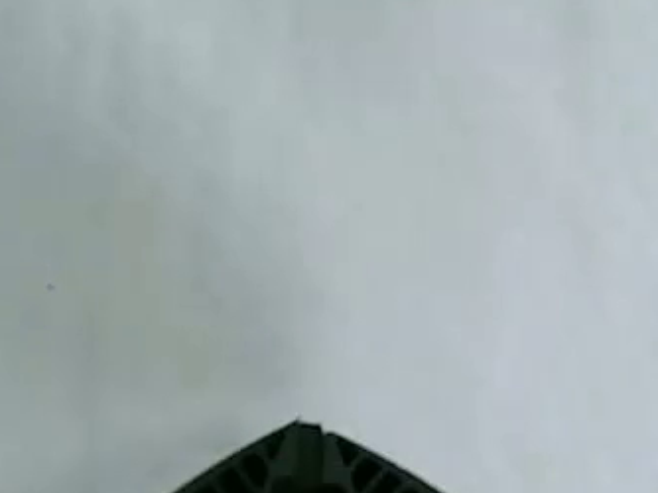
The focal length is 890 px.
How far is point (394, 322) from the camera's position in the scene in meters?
0.133

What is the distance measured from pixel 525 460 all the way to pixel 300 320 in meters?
0.041

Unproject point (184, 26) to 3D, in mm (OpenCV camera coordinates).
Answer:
(-20, -30, 128)

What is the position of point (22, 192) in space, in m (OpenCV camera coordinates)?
(-0.045, -0.008, 0.135)

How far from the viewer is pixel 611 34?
12.3 cm

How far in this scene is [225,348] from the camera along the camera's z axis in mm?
136

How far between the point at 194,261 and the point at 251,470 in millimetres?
33

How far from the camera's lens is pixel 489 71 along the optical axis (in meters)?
0.125

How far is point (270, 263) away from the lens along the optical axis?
0.133m

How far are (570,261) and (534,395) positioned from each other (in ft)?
0.069

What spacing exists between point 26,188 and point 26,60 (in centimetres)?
1.8

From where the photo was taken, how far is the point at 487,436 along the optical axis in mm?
135

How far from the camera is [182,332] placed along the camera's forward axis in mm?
136

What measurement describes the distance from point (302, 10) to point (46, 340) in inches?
2.46

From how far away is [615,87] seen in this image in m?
0.124

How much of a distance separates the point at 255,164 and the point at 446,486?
58mm

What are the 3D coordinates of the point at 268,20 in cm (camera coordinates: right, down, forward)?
(-0.8, -3.1, 12.7)

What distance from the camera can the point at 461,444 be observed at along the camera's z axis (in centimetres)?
13.5
